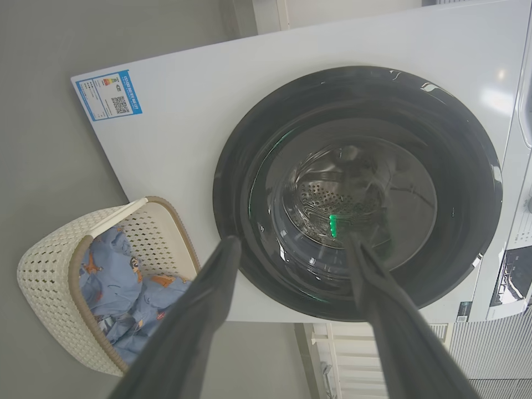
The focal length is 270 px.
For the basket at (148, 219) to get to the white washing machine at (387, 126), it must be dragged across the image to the right.
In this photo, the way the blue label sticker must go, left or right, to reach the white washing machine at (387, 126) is right.
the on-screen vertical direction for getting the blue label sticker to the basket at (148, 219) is down
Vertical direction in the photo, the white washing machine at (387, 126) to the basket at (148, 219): down.
